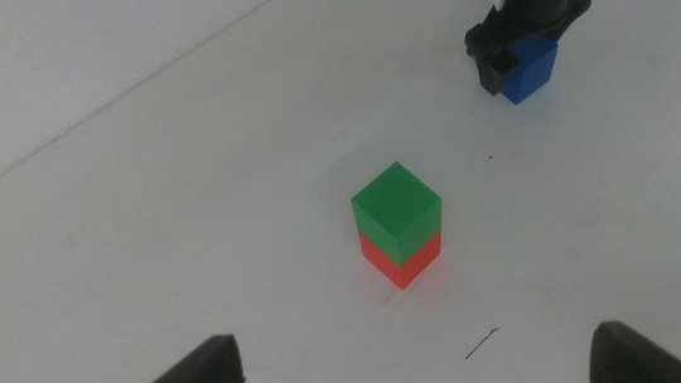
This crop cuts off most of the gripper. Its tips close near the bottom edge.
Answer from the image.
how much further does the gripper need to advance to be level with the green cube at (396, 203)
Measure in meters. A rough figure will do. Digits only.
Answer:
0.30
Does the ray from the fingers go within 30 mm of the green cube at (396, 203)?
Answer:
No
